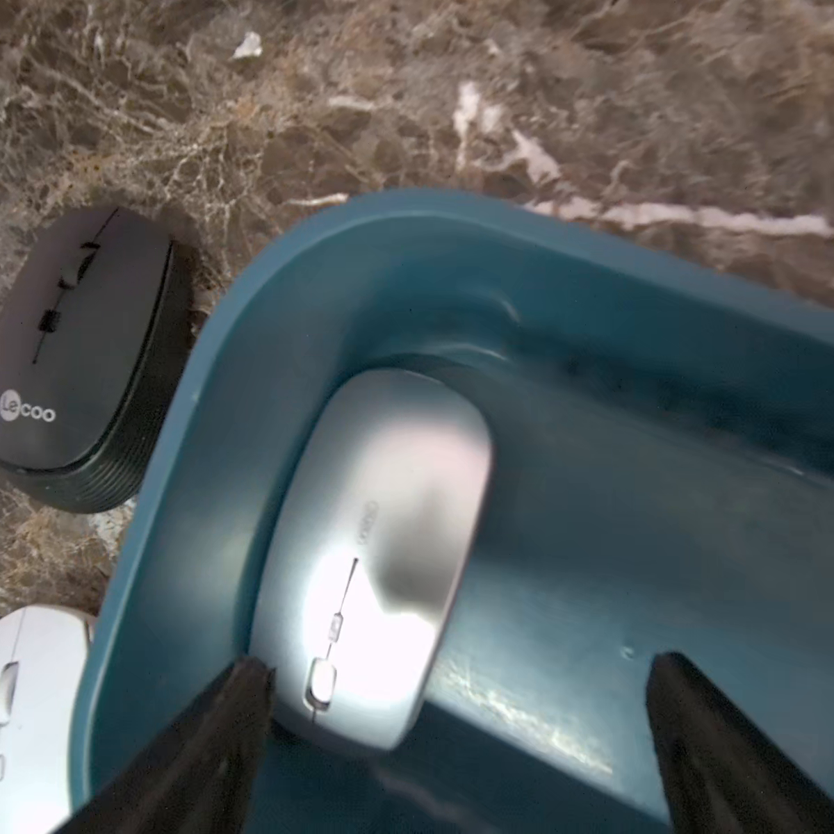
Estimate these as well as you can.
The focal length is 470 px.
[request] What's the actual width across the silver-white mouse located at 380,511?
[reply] Just about 5.6 cm.
